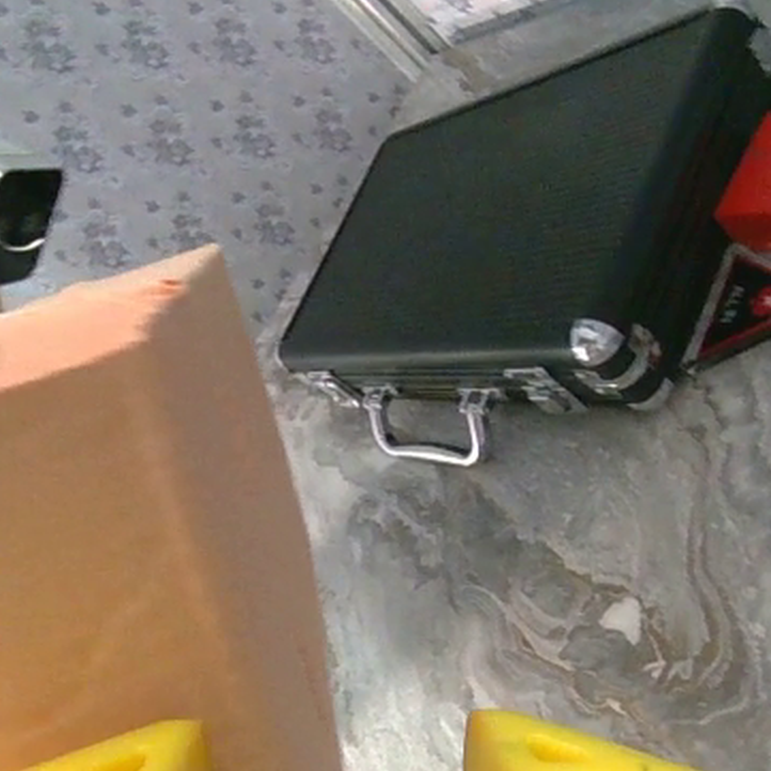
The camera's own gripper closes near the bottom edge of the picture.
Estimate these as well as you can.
Along where the gripper points, the separation between its tips and the black triangular badge is 293 mm.
In the wrist view, the vertical jog that puts the tool tip in line with the cardboard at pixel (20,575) is 24 mm up.
In this image, the cardboard sits on the gripper's left.
The distance between the lens and the cardboard is 83 mm.
